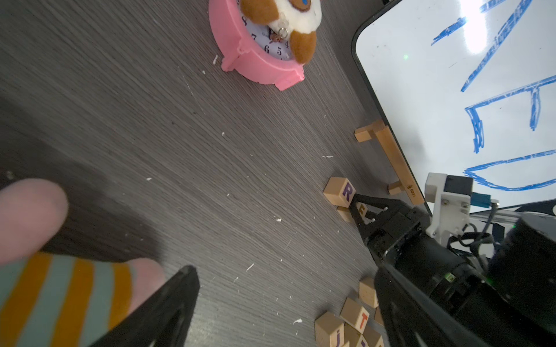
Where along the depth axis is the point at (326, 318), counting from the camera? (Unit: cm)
about 27.9 centimetres

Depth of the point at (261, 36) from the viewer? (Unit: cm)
about 18.8 centimetres

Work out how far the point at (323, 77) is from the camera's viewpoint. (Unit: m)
about 0.285 metres

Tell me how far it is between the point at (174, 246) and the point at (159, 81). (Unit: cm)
about 13.3 centimetres

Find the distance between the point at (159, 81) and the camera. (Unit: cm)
about 16.3 centimetres

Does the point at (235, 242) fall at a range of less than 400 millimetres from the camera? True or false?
true

